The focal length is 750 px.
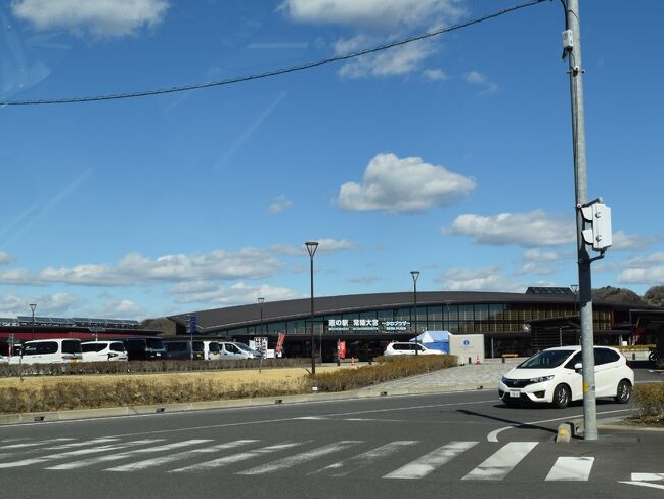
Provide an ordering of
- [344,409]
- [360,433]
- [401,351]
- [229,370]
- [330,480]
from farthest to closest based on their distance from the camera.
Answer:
[401,351]
[229,370]
[344,409]
[360,433]
[330,480]

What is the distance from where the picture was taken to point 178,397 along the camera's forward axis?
23.4 meters

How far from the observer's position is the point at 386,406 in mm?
21329

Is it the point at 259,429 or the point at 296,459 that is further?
the point at 259,429

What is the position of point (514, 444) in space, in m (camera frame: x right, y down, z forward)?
(2.93, 3.13, 12.07)

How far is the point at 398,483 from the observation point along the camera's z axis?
875 centimetres

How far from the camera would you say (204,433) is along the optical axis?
1444 cm

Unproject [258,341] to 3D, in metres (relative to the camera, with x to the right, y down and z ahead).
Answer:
(-4.13, 5.16, 41.97)

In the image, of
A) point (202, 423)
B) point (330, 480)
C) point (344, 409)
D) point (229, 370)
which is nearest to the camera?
point (330, 480)

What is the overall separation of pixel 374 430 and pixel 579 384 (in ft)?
24.5

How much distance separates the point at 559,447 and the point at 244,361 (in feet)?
133

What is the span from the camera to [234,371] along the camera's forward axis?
43089mm

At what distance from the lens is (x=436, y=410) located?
63.9 feet

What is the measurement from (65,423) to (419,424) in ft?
27.9

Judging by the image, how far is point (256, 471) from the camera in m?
9.66

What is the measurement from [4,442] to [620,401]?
1550 cm

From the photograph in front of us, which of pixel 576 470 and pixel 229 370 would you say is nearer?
pixel 576 470

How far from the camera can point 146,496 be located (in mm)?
8108

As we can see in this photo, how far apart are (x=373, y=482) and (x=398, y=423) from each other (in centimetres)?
725

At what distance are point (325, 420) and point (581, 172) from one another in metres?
8.06

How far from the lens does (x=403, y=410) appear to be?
19.7 m

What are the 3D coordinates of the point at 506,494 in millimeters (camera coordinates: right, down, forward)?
(1865, 2607, 7989)

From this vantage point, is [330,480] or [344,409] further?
[344,409]
